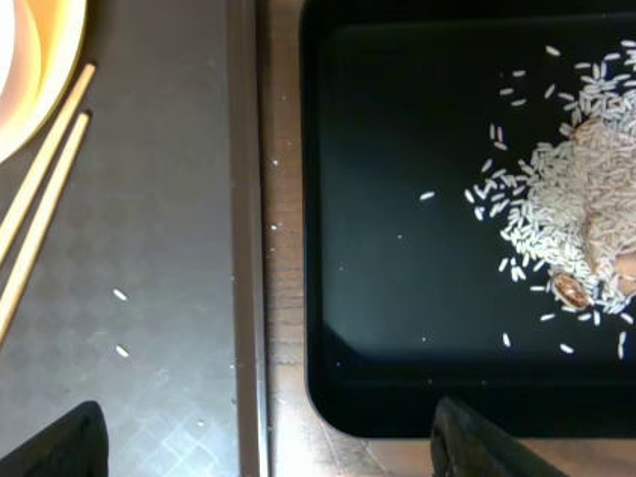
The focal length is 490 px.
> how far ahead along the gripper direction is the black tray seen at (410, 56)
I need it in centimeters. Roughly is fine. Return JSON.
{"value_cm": 17}
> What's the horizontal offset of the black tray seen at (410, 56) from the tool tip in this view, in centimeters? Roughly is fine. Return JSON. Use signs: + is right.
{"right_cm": 7}
